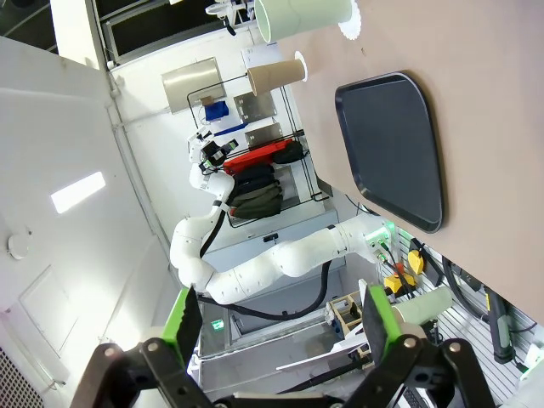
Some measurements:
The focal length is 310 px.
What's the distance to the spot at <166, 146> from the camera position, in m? 4.397 m.
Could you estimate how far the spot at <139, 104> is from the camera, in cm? 421.0 cm.
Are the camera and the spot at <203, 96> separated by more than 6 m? No.
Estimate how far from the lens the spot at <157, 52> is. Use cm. 398.6 cm.
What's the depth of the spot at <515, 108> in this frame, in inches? 9.2 in.
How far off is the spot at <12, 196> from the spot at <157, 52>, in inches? 121.6 in.
